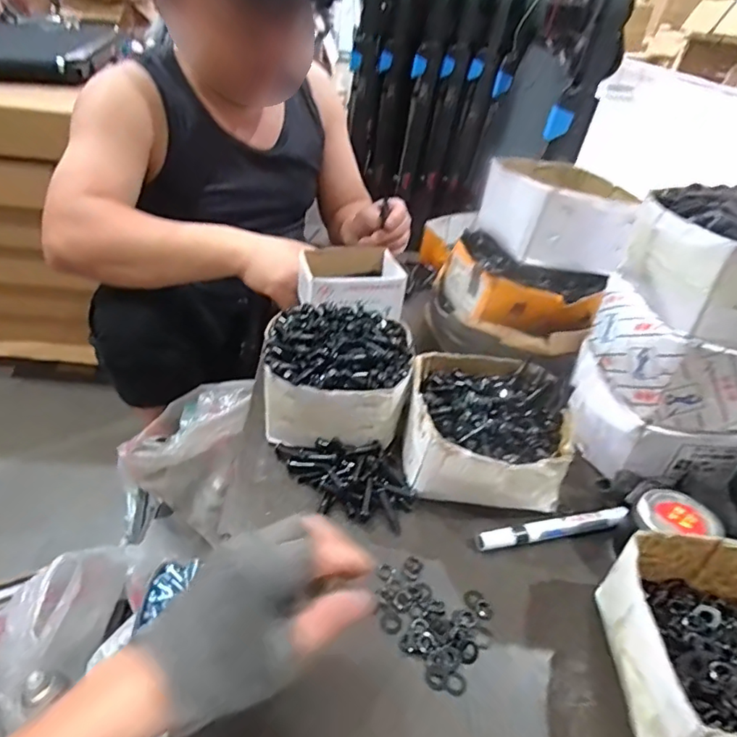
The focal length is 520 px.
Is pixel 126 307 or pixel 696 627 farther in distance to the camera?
pixel 126 307

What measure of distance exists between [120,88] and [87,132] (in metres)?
0.088

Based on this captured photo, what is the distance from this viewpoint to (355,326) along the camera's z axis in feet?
1.703

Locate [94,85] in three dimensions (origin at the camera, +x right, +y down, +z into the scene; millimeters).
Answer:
(-405, -417, 755)

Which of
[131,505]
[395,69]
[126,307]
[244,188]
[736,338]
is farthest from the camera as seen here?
[395,69]

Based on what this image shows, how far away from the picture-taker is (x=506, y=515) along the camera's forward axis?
0.465 meters

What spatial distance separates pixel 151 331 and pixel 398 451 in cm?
44.0

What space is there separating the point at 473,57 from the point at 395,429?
145.7cm

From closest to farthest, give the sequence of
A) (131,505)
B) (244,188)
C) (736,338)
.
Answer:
1. (736,338)
2. (244,188)
3. (131,505)

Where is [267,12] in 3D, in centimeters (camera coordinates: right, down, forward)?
(-13.9, -47.9, 71.0)

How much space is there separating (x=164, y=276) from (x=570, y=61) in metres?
0.823

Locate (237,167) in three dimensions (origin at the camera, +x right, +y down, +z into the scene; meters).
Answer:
(-0.223, -0.337, 0.876)

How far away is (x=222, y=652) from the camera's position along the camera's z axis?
0.254 meters

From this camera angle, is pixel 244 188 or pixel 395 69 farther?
pixel 395 69

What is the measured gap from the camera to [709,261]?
0.402 meters

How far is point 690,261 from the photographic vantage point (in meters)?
0.416

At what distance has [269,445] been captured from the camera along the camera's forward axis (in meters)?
0.512

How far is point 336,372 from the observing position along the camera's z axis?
0.473 metres

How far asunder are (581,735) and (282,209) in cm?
86.9

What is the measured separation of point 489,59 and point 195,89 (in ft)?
3.523

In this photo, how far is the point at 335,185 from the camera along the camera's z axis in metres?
1.064

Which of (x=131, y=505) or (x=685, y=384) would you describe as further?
(x=131, y=505)

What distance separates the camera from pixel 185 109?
2.689 ft
